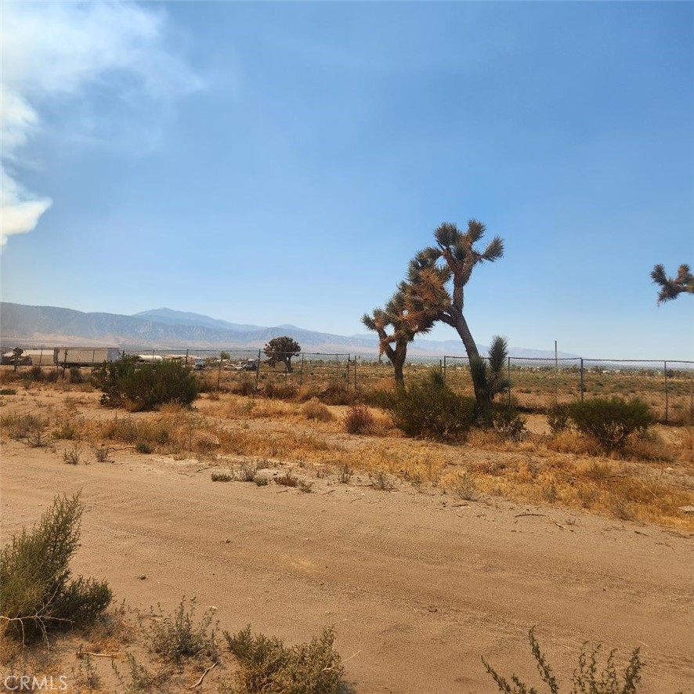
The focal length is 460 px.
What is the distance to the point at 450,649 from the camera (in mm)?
3787

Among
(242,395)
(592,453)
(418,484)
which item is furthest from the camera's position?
(242,395)

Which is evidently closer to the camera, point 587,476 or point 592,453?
point 587,476

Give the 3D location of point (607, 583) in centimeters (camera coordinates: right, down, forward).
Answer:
(273, 247, 487)

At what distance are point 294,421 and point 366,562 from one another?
42.3 ft

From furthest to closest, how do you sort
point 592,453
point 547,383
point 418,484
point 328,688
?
point 547,383, point 592,453, point 418,484, point 328,688

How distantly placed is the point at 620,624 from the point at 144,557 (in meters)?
4.93

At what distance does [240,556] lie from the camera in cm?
544

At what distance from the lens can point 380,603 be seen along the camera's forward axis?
447 centimetres

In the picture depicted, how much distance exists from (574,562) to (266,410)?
51.2 ft

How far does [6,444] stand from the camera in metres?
11.5

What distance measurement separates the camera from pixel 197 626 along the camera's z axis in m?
3.99

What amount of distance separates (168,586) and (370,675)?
2350 mm

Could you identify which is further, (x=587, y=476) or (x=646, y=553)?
(x=587, y=476)

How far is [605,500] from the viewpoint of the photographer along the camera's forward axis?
7.45 metres

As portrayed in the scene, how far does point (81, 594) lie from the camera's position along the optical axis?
13.2ft

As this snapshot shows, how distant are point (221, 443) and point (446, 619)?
8884 millimetres

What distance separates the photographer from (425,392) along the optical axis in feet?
49.8

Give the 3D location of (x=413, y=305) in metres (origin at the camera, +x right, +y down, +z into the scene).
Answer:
(3.23, -1.98, 22.42)

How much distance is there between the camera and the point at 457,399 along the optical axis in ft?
48.6

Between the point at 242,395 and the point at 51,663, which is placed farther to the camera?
the point at 242,395

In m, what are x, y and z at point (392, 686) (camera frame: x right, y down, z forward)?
(0.33, 2.46, 3.36)

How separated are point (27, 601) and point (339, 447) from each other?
9.11m
